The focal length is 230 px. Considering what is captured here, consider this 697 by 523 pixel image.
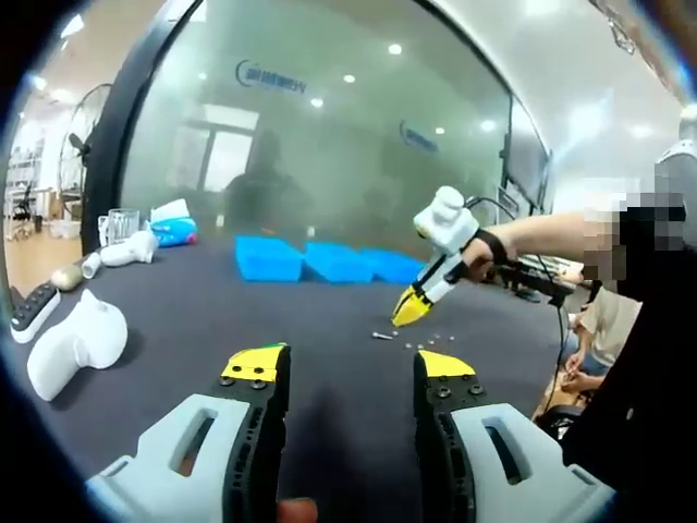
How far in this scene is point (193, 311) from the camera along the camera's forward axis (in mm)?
260

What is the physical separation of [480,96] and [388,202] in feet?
3.583

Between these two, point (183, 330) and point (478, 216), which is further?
point (478, 216)

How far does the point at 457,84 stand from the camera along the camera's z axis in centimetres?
94.8

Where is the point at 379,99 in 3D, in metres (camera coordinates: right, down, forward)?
(0.093, -0.615, 0.755)

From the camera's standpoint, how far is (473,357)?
0.267 m

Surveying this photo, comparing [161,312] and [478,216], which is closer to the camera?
[161,312]

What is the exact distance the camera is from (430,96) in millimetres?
874

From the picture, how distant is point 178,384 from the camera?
137mm

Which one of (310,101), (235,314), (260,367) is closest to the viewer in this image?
(260,367)

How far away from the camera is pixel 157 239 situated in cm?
40.9

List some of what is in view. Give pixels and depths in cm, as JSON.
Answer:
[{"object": "bins", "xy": [335, 264], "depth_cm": 48.0}, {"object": "scattered hardware", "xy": [381, 336], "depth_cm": 32.3}]

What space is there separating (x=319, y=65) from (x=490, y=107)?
3.949ft

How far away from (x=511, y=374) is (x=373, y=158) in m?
0.772

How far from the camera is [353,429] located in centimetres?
14.2

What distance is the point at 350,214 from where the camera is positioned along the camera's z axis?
2.541ft

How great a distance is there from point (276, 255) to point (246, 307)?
12.1cm

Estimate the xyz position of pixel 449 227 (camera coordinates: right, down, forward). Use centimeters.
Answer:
(14.0, -4.3, 32.6)
